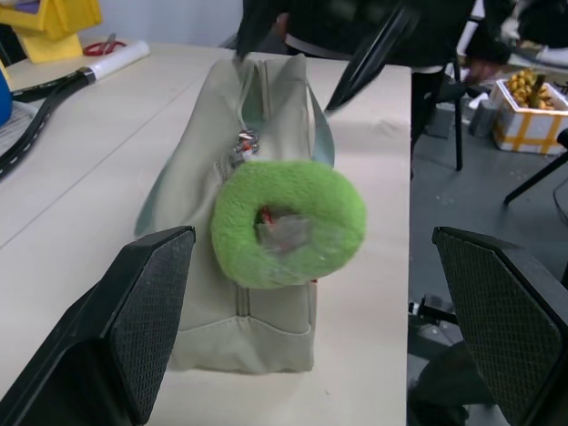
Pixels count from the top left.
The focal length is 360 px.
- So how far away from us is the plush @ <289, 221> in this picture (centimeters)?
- 14.7 cm
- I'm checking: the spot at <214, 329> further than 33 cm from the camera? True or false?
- false
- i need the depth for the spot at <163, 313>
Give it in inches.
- 3.1 in
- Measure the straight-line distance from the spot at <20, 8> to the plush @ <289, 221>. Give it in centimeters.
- 77.4 cm
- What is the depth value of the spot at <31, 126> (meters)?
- 0.458 m
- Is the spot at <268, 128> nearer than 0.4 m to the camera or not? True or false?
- true
